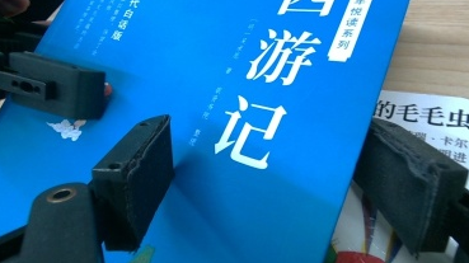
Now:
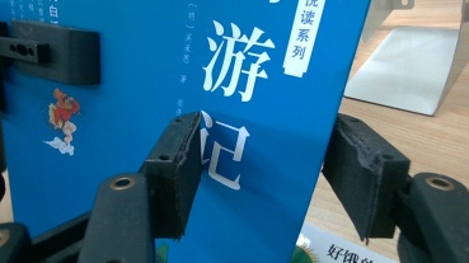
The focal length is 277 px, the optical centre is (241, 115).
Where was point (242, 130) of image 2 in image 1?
moved
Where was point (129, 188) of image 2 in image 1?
on the gripper
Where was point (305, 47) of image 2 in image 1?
moved
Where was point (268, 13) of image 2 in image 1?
moved
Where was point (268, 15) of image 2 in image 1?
moved
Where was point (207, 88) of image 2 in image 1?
moved
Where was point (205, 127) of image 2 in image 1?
moved
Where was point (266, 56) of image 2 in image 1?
moved
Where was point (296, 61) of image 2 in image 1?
moved
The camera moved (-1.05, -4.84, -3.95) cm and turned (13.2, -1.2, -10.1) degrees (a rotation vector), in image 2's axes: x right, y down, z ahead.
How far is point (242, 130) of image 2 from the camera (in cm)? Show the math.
Same point in image 1: it moved, so can't triangulate
Depth by eye: about 8.6 cm
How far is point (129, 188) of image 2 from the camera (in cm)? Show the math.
Same point in image 1: it moves with the camera, so can't triangulate
Depth by eye: about 6.0 cm
